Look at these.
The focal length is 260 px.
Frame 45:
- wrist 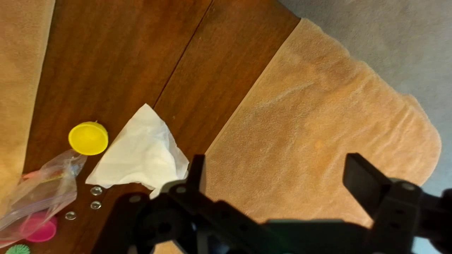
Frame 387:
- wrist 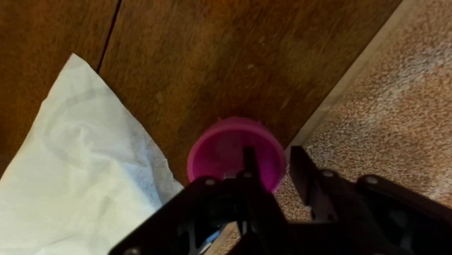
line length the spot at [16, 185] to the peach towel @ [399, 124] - 27.6 cm
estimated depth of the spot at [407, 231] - 11.1 cm
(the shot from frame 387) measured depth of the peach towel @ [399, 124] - 17.3 cm
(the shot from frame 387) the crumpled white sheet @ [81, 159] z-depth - 17.7 cm
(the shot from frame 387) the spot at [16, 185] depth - 19.3 cm
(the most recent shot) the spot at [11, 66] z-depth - 16.4 cm
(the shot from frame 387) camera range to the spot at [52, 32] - 15.5 cm
